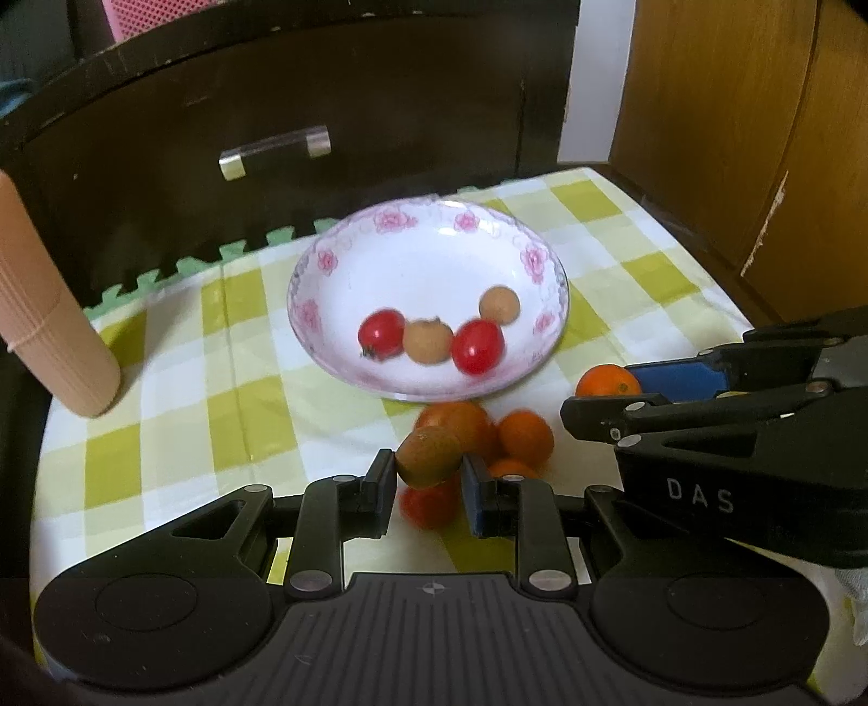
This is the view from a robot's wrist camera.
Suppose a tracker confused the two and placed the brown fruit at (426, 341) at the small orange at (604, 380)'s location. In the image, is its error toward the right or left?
Right

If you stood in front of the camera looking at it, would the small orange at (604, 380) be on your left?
Yes

